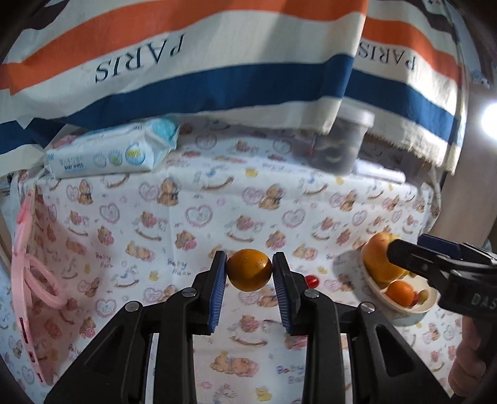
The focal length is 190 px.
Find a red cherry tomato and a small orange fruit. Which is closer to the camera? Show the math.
Red cherry tomato: at (313, 281), depth ≈ 24.6 cm
Small orange fruit: at (249, 268), depth ≈ 10.4 cm
Comparison: 10.4 < 24.6
Closer: small orange fruit
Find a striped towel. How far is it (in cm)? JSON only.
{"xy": [280, 82], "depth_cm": 21.8}
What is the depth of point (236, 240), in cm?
26.9
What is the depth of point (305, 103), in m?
0.245
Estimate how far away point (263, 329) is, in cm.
19.4
